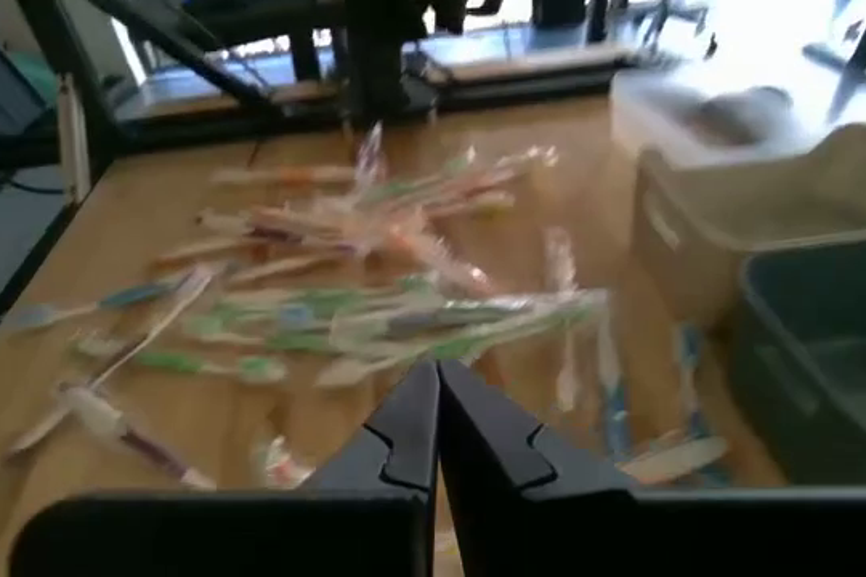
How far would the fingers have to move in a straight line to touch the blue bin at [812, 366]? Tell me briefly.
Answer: My estimate: 0.233 m.
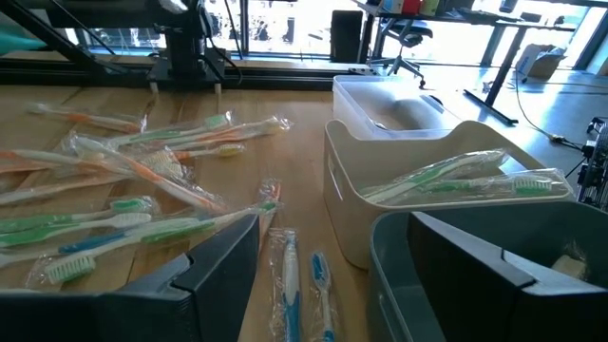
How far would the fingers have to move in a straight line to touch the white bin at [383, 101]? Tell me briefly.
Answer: My estimate: 0.450 m.
